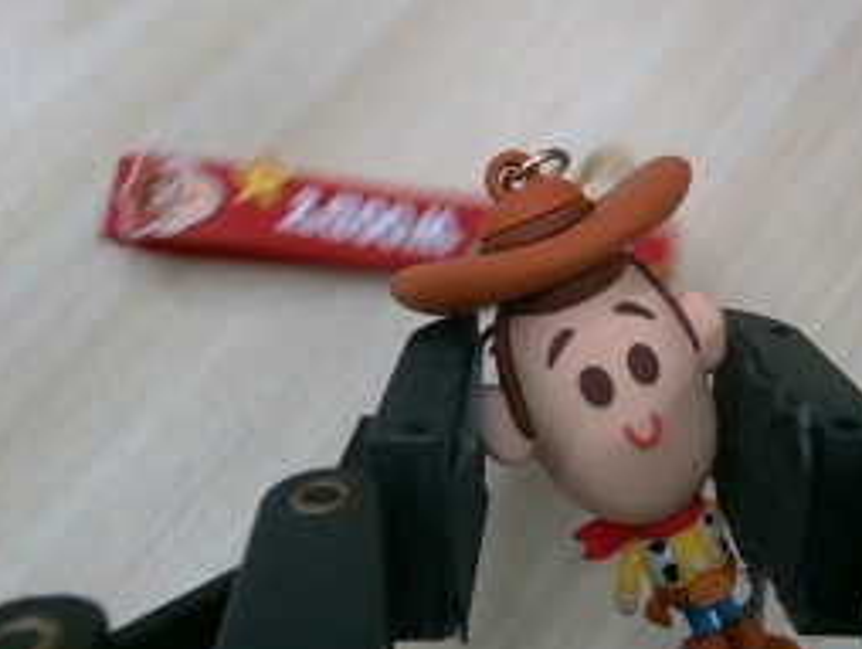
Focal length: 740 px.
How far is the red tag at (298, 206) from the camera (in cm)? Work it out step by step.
Real size: about 1.6 cm
Endpoints: (294, 259), (301, 171)
Apparent size = sqrt((301 - 294)^2 + (259 - 171)^2) = 88 px
Distance from the camera = focal length * real size / apparent size = 740 * 1.6 / 88 = 13.5 cm
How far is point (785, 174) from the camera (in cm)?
15.1
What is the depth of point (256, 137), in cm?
14.9
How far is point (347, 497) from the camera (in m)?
0.069
